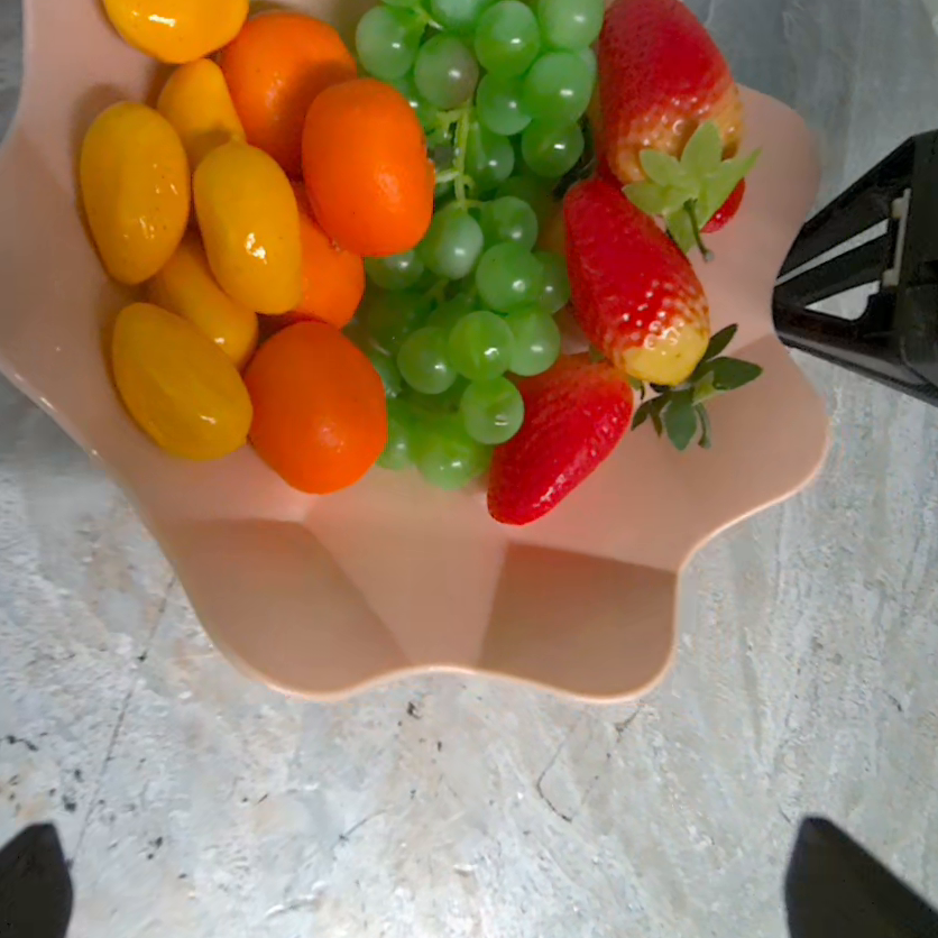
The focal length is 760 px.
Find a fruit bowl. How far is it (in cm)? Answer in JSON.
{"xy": [393, 597], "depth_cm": 19.4}
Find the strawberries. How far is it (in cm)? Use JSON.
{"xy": [636, 283], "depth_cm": 21.2}
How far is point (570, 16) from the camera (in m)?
0.217
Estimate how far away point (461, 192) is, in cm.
22.6
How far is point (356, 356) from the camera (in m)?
0.203
